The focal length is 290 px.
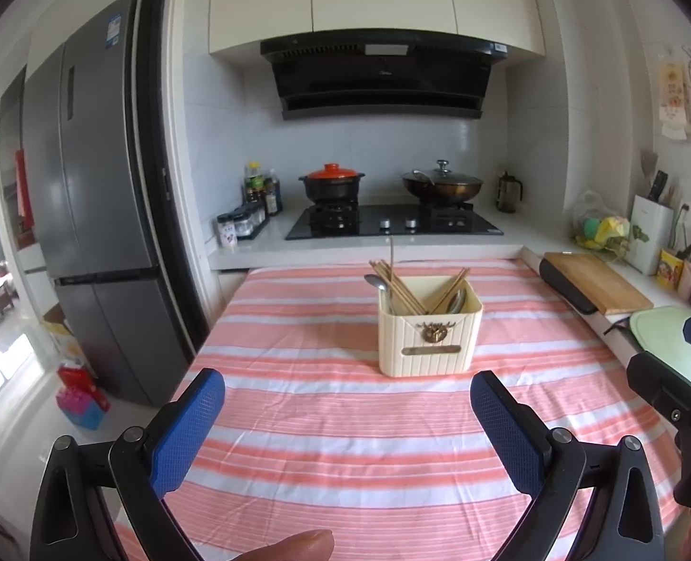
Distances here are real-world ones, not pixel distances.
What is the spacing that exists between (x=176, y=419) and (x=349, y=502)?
30.9 centimetres

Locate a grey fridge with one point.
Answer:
(92, 221)

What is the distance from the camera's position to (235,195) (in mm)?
1119

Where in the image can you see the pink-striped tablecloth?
(349, 430)

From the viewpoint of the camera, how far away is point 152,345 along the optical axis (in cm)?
100.2

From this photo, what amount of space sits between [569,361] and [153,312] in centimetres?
125.1

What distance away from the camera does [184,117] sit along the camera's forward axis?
2.223ft

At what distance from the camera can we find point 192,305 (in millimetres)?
894

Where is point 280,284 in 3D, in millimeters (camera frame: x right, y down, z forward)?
(-177, 11, 791)

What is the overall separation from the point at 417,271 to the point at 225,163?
2.687 ft

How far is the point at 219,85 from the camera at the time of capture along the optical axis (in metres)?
0.872

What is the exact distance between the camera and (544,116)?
839mm

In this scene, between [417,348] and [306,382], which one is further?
[306,382]

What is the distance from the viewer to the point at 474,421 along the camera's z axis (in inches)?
14.47

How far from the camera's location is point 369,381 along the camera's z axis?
46.4cm

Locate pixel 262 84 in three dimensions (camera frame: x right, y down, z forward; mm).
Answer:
(-389, -927, 1122)

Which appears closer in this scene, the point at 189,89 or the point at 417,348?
the point at 417,348

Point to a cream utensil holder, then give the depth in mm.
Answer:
(430, 336), 423 mm

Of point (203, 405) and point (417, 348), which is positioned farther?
point (417, 348)

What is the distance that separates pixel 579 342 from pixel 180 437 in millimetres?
693
